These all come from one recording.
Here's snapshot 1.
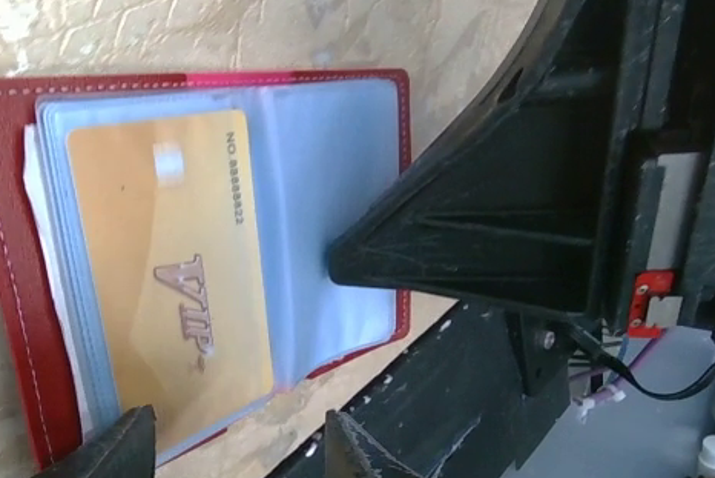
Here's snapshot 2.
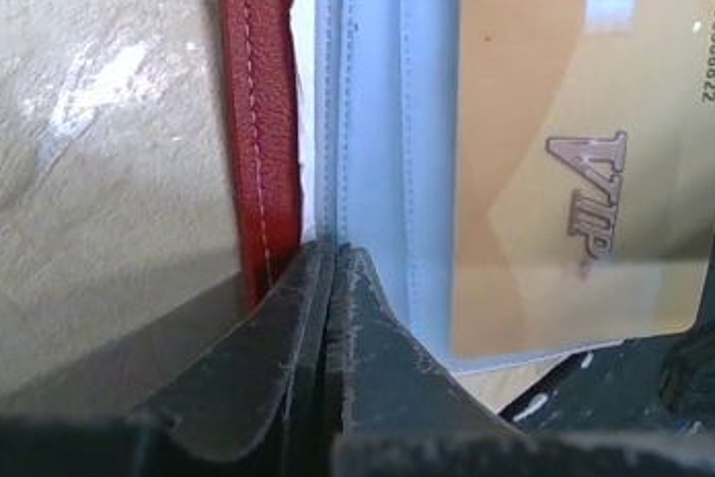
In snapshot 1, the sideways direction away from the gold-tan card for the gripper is right.
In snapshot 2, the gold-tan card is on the right.
